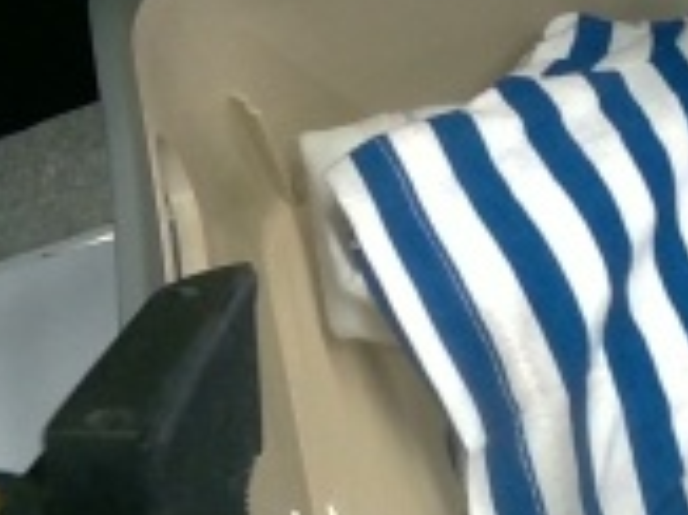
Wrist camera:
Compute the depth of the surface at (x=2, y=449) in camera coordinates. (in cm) Around 23.3 cm.
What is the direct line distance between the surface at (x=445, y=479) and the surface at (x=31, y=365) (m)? roughly 0.115 m
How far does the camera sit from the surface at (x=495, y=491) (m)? That's 0.159 m.
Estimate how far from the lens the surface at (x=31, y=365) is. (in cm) That's 24.6 cm.
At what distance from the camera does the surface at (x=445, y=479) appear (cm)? That's 19.7 cm.
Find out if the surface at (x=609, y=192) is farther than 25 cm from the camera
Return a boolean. false
